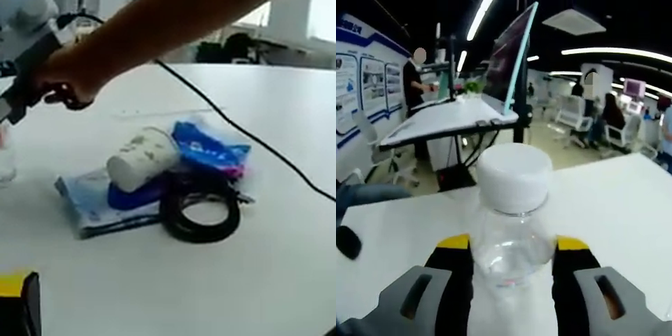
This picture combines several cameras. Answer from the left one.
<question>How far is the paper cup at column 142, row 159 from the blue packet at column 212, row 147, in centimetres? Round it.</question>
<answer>about 14 cm</answer>
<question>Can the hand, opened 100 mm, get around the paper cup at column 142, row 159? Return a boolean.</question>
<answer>true</answer>
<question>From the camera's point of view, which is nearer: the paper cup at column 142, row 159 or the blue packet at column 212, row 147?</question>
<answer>the paper cup</answer>
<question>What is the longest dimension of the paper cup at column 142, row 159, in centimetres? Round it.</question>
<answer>about 10 cm</answer>
